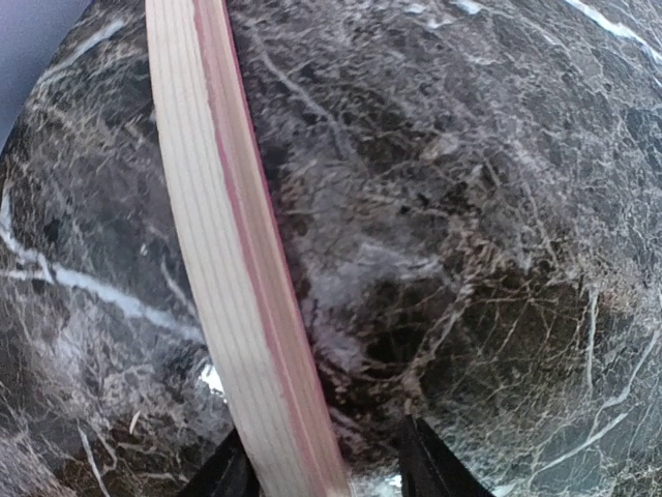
From the surface at 475,189 to the surface at 378,223 it is three centimetres.
The distance of the surface at 475,422 from the surface at 55,340 is about fourteen centimetres.
The direct distance between the surface at 56,317 and the surface at 345,78 works out to twelve centimetres.
The surface at 356,441 lies at roughly nine centimetres from the camera.
The distance from the camera to the surface at 345,78 is nine centimetres.
From the lens, the surface at 55,340 is about ten centimetres away.
The depth at the surface at 475,189 is nine centimetres.
The camera is separated from the surface at 378,223 by nine centimetres.
